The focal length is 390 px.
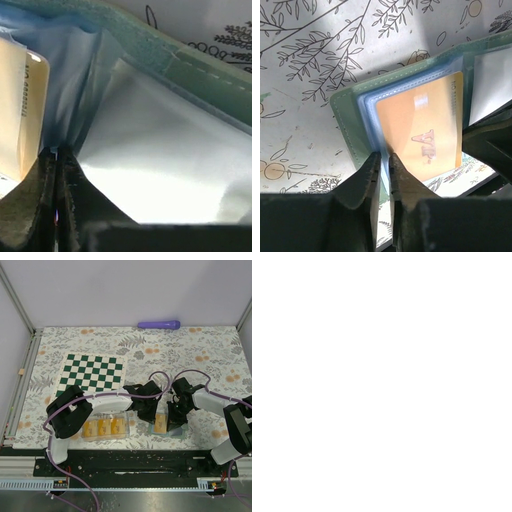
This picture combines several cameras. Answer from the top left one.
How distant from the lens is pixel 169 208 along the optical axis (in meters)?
0.14

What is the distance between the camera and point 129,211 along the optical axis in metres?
0.15

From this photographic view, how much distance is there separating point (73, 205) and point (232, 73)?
4.8 centimetres

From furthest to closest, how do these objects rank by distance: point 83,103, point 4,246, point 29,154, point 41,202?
point 29,154 > point 83,103 > point 41,202 > point 4,246

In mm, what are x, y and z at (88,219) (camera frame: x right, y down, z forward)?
(-8, 19, 80)

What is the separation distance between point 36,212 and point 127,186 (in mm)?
60

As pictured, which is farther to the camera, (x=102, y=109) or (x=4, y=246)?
(x=102, y=109)

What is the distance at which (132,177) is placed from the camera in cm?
13.4

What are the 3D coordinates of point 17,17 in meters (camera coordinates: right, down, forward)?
(-0.026, -0.026, 0.089)

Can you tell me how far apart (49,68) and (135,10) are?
26 millimetres

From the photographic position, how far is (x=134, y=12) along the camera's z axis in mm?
90

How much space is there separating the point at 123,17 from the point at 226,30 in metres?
0.02

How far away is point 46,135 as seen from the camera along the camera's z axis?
12.2 cm

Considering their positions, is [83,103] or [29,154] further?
[29,154]

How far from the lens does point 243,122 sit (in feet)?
0.34

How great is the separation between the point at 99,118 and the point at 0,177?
0.316 ft

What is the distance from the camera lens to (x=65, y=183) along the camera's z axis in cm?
10.2

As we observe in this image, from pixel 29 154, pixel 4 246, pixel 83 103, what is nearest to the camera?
pixel 4 246

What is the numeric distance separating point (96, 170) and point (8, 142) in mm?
33

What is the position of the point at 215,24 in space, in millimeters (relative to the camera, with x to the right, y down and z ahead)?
(19, -22, 87)

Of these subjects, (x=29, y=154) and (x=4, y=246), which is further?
(x=29, y=154)

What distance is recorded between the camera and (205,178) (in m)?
0.12

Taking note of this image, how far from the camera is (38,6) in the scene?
0.298 ft
